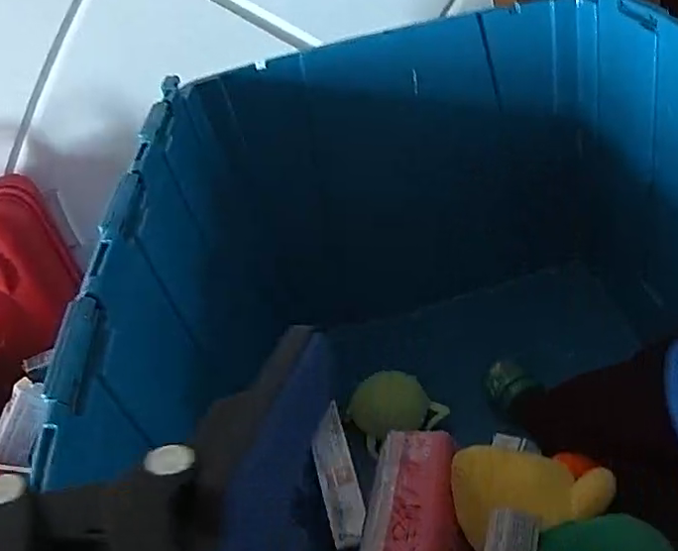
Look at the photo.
Give the depth of the spot located at (516,483) relative to the camera. Give it in cm. A rough figure will do.

Close to 36 cm.

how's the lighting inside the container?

it's pretty dim, with a dark shadow over much of the inside.

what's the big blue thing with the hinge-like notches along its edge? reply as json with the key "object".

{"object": "plastic storage bin"}

What is the distance between the tall blue bin located at (457,145) and the point at (559,31), measured point to point (cm)? A rough figure will do.

About 14 cm, straight-line.

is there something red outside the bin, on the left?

yes, there's a red object at the left edge of the photo.

